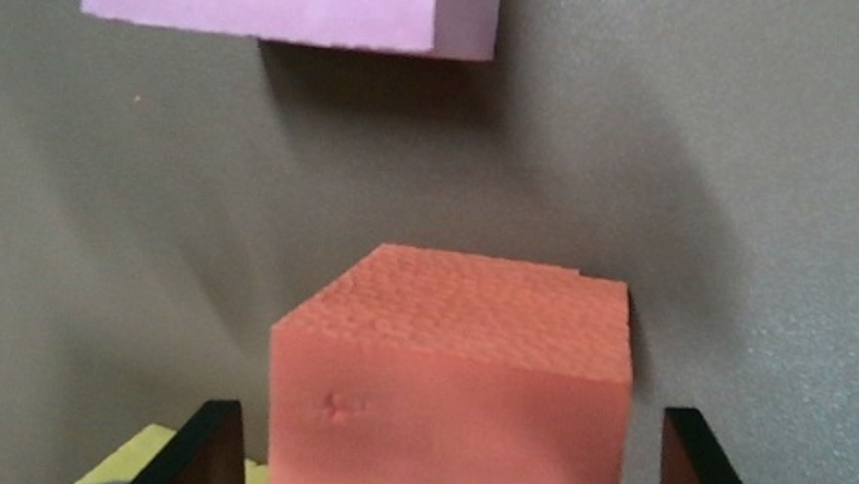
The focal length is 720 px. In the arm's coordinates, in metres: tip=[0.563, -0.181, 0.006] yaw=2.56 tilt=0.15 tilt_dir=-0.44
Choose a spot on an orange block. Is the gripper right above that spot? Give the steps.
Orange block: at (453, 387)
Spot straight below the gripper: (454, 443)
Offset right in the image ≈ 0.011 m
Offset up in the image ≈ 0.034 m
Image right, in the arm's axes = (cos(yaw), sin(yaw)) = (cos(2.56), sin(2.56)) = (-0.836, 0.549)
Image up, in the arm's axes = (-sin(yaw), cos(yaw)) = (-0.549, -0.836)
Move = offset right × image right + offset up × image up = 0.011 × (-0.836, 0.549) + 0.034 × (-0.549, -0.836) = (-0.028, -0.022) m
Target = tip + move = (0.563, -0.181) + (-0.028, -0.022) = (0.535, -0.203) m
Length of the move = √((-0.028)² + (-0.022)²) = 0.036 m
Lined up (within 0.02 m)? 0.036 ≥ 0.02, so no
